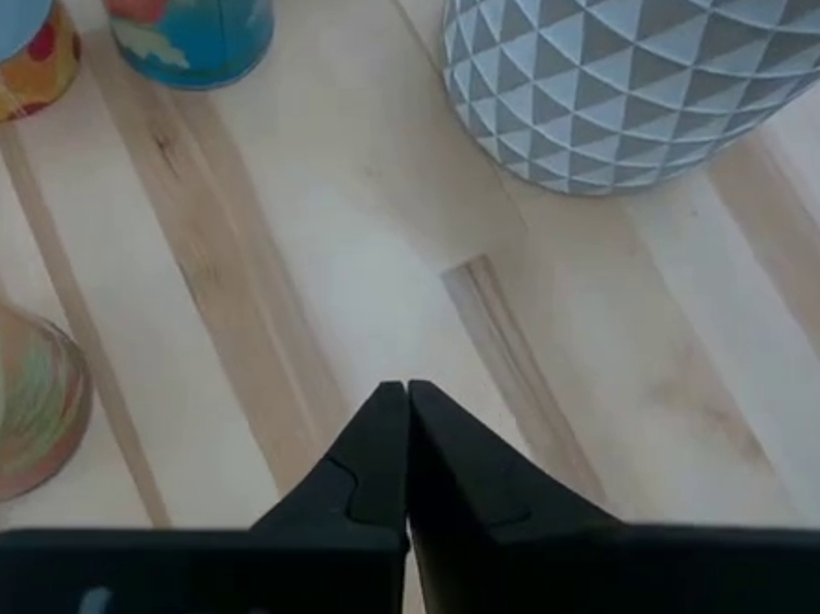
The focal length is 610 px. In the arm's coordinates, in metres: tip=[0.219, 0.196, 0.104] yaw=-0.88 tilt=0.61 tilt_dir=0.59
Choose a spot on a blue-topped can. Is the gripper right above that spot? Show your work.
Blue-topped can: pixel (192, 13)
Going straight down, the gripper lands at: (353, 438)
Gap right in the image ≈ -0.059 m
Gap up in the image ≈ 0.140 m
Image right, in the arm's axes = (cos(yaw), sin(yaw)) = (cos(-0.88), sin(-0.88)) = (0.637, -0.771)
Image up, in the arm's axes = (-sin(yaw), cos(yaw)) = (0.771, 0.637)
Move = gap right × image right + gap up × image up = -0.059 × (0.637, -0.771) + 0.140 × (0.771, 0.637) = (0.070, 0.135) m
Goal = tip + move = (0.219, 0.196) + (0.070, 0.135) = (0.289, 0.331) m
Length of the move = √(0.070² + 0.135²) = 0.152 m
Lined up (within 0.02 m)? 0.152 ≥ 0.02, so no
